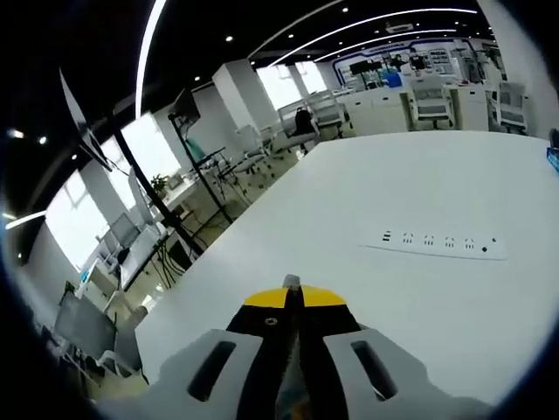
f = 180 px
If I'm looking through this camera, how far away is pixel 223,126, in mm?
~4435 mm
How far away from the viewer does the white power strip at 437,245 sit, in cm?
~23.8 cm
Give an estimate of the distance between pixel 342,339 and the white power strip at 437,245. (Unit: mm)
~301 mm
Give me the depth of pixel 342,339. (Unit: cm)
~5.3 cm
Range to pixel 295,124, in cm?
~265.8 cm
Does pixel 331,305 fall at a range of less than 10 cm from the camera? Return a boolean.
True
